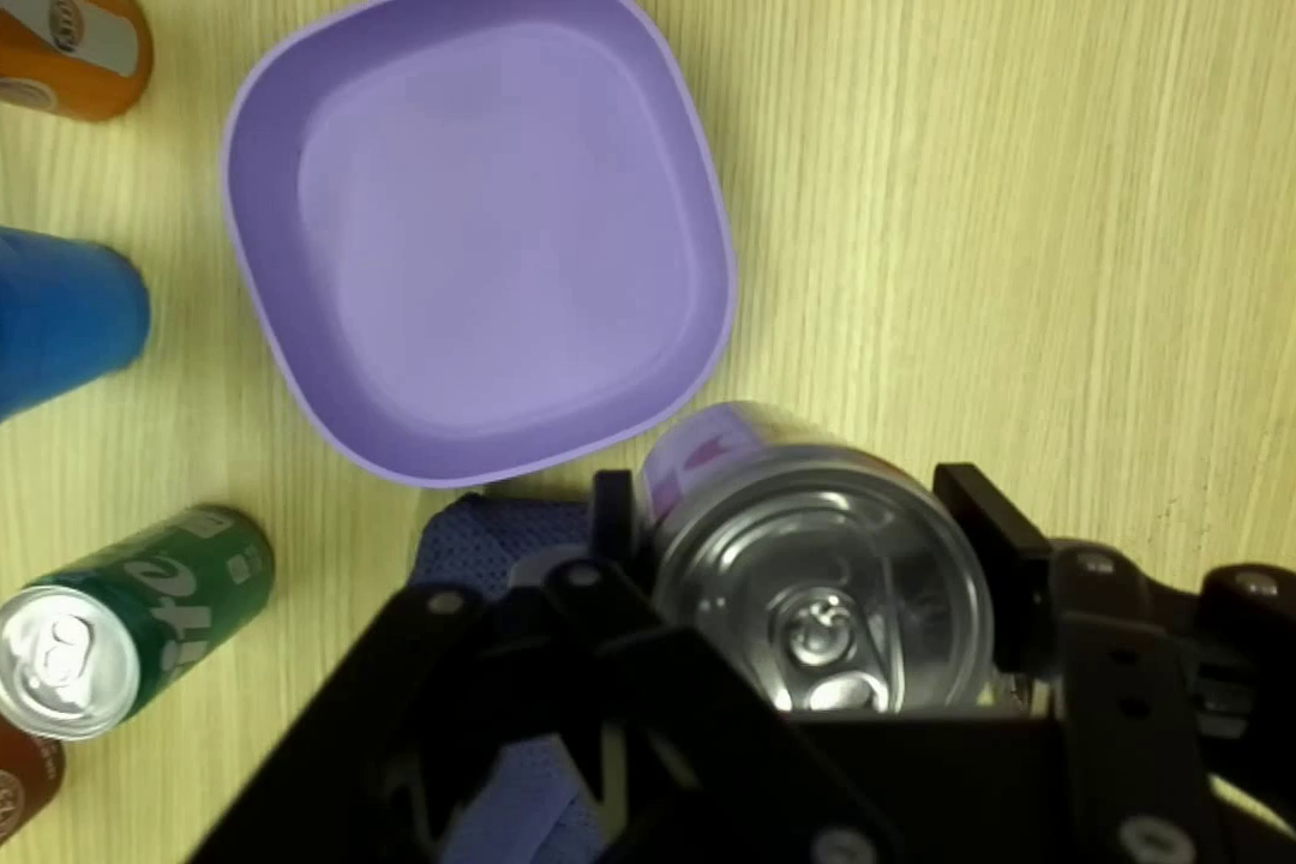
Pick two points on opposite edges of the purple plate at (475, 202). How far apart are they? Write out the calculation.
Real size ≈ 18.3 cm
Edge pixels: (253, 298), (709, 158)
Size in the image = √((709 - 253)² + (298 - 158)²) = 477 px
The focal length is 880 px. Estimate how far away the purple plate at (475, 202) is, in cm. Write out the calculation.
Depth = focal length · real size / size in the image = 880 · 18.3 / 477 = 33.8 cm
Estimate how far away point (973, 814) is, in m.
0.085
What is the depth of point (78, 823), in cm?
41.9
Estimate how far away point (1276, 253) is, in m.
0.351
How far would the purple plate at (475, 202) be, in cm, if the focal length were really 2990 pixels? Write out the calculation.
Depth = focal length · real size / size in the image = 2990 · 18.3 / 477 = 114.7 cm
